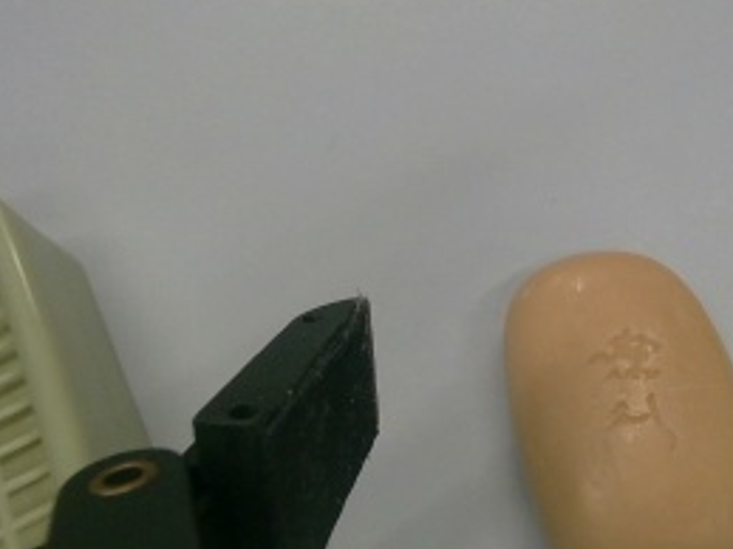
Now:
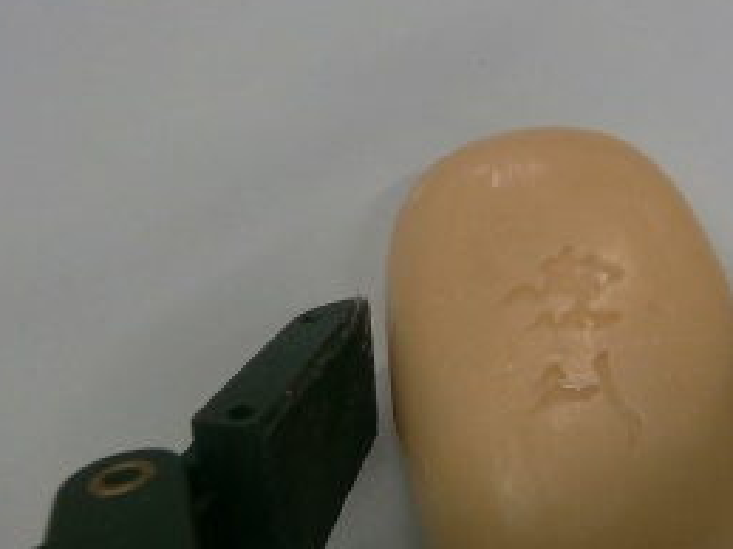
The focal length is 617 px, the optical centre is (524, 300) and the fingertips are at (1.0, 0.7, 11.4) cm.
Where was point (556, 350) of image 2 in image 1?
[622, 392]
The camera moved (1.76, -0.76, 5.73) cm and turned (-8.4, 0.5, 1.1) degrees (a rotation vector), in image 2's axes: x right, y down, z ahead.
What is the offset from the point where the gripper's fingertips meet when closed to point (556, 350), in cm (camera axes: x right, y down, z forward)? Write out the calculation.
Same point in image 1: (622, 392)
Lens distortion: small
With the camera's turn undone = (622, 392) rotated by (8.4, -0.5, -1.1) degrees = (616, 299)
Shift in x = 616 - 556 = 60 px
Pixels from centre = 616 - 524 = 92 px
Depth = (focal length × move right - pixels from centre × move ahead) / shift = (617 × 1.76 - 92 × 5.73) / 60 = (1085.92 - 527.16) / 60 = 558.76 / 60 = 9.3 cm
Right of the camera = (x - centre x) × depth / focal length = (556 - 524) × 9.3 / 617 = 0.5 cm
Down from the camera = (y - centre y) × depth / focal length = (350 - 300) × 9.3 / 617 = 0.8 cm
Offset = (right, down, depth) - fingertips = (0.5, 0.8, 9.3) - (1.0, 0.7, 11.4) = (-0.5, 0.1, -2.1) cm
Would closing now pinch that exact spot? yes
